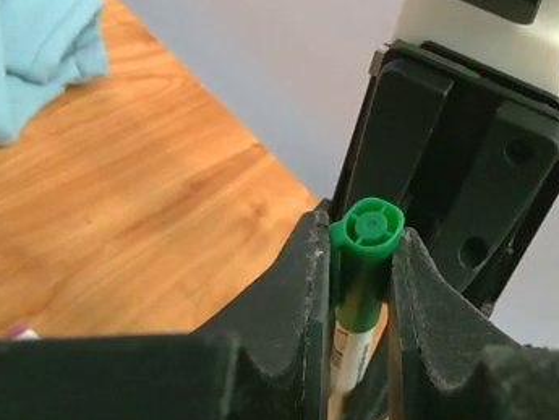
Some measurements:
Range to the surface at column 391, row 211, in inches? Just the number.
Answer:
5.0
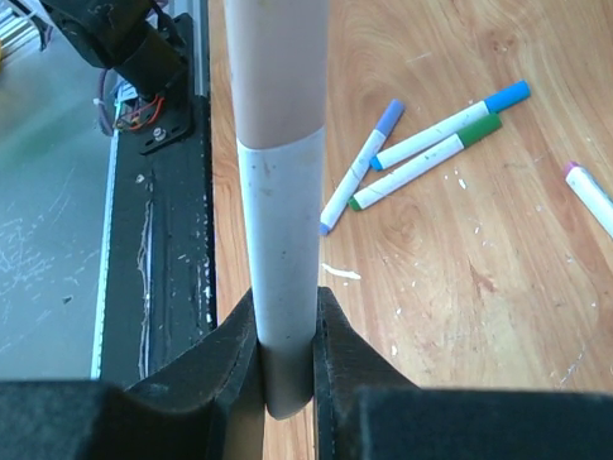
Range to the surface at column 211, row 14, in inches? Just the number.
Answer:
23.4
